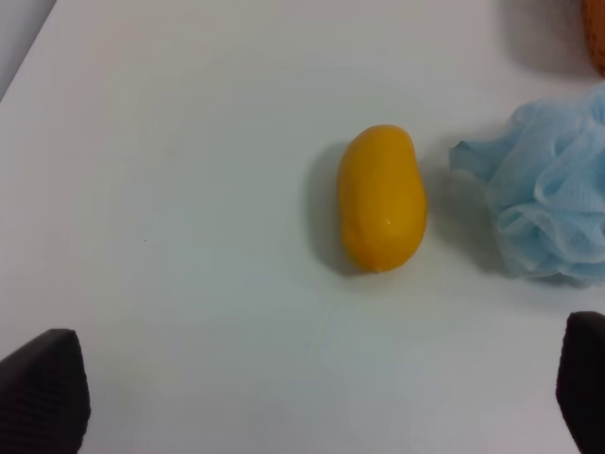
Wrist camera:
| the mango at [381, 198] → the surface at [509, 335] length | 0.101 metres |
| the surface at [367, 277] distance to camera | 0.325 metres |
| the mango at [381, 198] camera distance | 0.295 metres |
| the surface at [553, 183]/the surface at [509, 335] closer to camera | the surface at [553, 183] |
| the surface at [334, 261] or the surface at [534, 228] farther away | the surface at [334, 261] |
